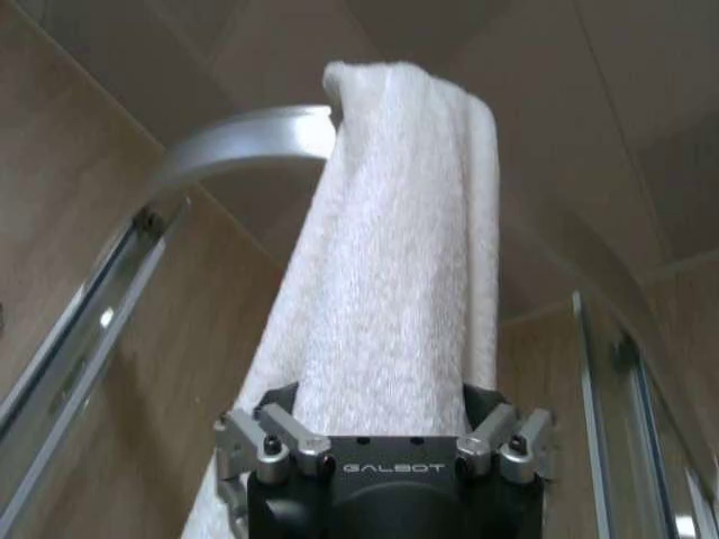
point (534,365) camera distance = 38 in
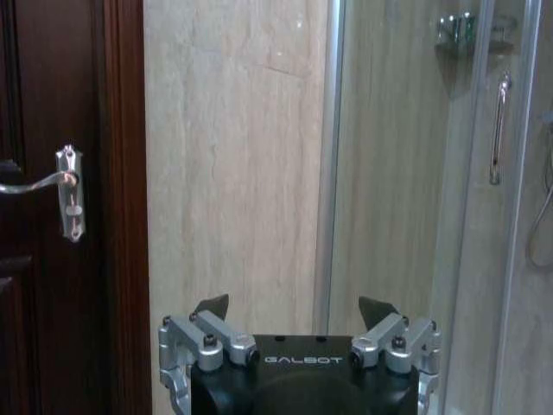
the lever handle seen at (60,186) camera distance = 21 in
